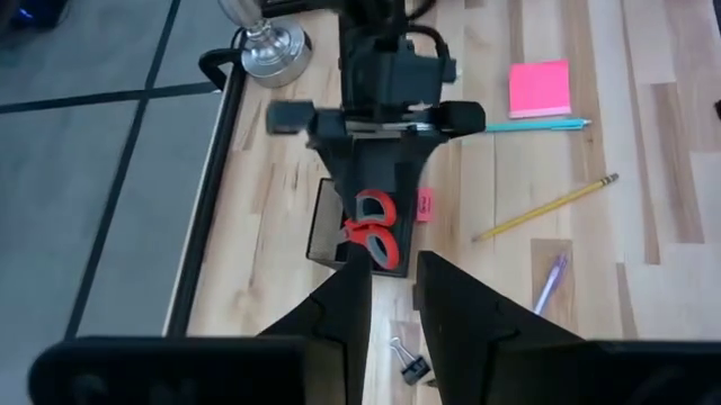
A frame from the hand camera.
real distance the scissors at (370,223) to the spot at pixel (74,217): 2.22 m
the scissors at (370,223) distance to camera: 0.33 m
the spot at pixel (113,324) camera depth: 1.64 m
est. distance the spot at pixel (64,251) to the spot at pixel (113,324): 0.56 m
